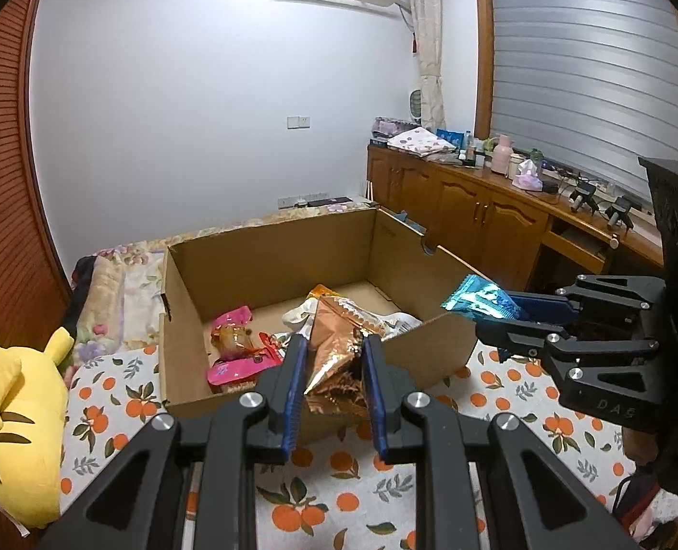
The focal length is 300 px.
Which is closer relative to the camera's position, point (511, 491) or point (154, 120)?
point (511, 491)

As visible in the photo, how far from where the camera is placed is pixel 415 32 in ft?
5.17

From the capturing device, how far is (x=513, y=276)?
1.34 meters

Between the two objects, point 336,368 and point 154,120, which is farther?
point 154,120

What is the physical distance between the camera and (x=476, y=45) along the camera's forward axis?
1.38 meters

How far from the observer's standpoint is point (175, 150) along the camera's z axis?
158.4cm

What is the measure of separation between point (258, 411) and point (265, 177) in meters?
2.12

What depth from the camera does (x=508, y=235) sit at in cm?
131.0

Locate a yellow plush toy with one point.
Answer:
(18,428)

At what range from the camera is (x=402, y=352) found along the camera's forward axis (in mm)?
227

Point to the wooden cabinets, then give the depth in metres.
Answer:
(464, 217), 1.560 metres

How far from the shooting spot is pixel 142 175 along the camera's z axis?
1546 millimetres

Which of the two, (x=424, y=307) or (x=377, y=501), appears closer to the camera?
(x=377, y=501)

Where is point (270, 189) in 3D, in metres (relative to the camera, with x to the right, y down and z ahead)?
(-0.500, -0.623, 2.065)

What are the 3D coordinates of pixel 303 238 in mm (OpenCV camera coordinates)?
(-49, -50, 403)

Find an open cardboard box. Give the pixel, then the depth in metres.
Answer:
(268, 256), 0.389 metres

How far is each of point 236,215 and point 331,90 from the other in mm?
1162

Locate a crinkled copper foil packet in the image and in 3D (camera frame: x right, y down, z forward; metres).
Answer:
[339, 347], at (0.000, 0.029, 0.115)

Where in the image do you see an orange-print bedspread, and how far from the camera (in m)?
(353,491), 0.208 m

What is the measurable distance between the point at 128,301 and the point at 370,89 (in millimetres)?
2156

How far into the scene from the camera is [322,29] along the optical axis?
61.31 inches

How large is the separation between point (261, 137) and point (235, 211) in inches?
22.27
